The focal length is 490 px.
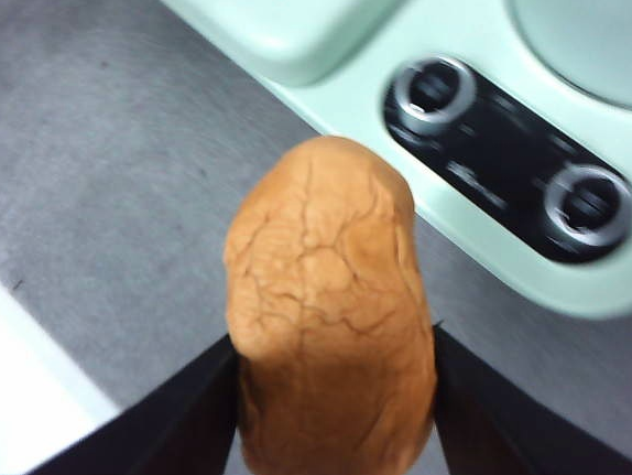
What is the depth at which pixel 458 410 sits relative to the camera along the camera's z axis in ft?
0.308

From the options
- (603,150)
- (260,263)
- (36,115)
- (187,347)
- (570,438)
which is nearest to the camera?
(570,438)

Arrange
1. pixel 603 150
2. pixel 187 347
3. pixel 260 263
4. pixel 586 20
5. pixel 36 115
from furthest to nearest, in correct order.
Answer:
pixel 36 115
pixel 187 347
pixel 603 150
pixel 586 20
pixel 260 263

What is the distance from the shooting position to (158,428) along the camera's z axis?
8.0 centimetres

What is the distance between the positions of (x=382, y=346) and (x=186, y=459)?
43 mm

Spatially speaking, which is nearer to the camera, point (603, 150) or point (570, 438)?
point (570, 438)

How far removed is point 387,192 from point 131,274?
24.9 centimetres

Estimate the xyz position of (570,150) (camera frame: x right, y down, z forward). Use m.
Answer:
(0.117, -0.040, 0.224)

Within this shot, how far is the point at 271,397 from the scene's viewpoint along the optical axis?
10.4cm

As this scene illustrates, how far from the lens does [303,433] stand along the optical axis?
0.103 m

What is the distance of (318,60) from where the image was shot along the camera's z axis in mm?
236

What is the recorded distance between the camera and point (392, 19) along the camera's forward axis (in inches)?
9.83

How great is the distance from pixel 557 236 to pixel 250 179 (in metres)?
0.183

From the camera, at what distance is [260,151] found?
31.7 cm

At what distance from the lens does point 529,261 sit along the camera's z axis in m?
0.223

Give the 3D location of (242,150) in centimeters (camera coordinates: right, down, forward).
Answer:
(-4.7, -5.6, 32.0)

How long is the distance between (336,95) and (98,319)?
0.207 metres

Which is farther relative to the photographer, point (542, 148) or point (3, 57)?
point (3, 57)

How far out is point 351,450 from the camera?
10.4cm

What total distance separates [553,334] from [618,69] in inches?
5.54

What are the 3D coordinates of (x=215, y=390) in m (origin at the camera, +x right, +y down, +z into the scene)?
(-0.019, 0.030, 0.098)

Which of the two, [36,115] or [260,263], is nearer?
[260,263]
